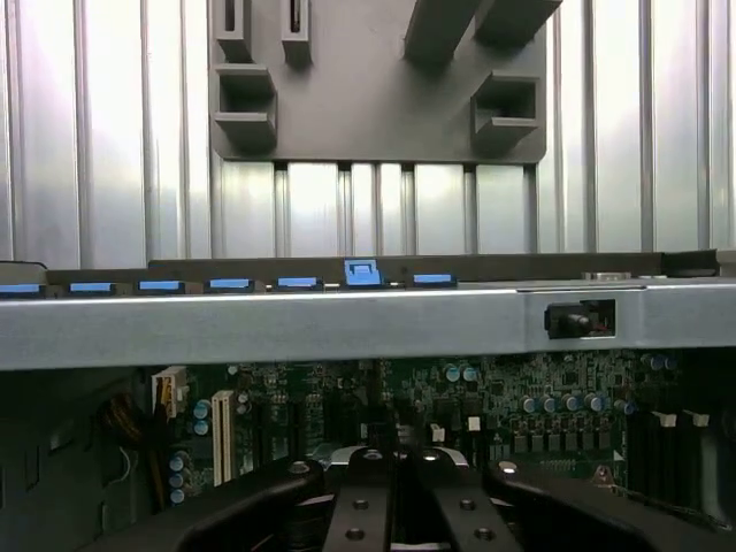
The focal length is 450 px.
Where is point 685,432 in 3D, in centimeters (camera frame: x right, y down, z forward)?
(19.4, 9.2, 27.1)

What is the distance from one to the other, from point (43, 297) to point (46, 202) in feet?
0.605

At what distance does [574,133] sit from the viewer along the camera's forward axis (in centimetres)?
29.2

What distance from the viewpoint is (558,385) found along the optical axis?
27.1 centimetres

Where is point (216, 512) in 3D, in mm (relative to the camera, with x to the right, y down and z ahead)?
(-28, 43, 83)

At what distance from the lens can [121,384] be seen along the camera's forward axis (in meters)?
0.224

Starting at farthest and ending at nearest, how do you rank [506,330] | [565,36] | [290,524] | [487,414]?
[565,36], [487,414], [506,330], [290,524]

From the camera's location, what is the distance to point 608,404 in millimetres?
273

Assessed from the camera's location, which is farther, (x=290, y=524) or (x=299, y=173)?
(x=299, y=173)

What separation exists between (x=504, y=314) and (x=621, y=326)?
0.033 metres

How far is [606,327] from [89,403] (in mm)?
203

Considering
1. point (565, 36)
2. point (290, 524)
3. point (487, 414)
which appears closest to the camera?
point (290, 524)

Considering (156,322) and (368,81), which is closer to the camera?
(156,322)

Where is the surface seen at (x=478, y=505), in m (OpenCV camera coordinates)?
(0.021, 0.042, 0.085)

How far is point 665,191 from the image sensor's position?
11.62 inches

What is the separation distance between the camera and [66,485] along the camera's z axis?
177 millimetres

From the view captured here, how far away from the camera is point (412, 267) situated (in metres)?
0.269

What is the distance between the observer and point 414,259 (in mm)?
270

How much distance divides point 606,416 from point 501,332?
20.3cm

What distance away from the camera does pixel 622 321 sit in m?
0.120

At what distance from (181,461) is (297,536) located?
0.618 ft

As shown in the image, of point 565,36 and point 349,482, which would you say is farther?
point 565,36

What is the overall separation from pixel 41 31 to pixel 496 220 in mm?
302
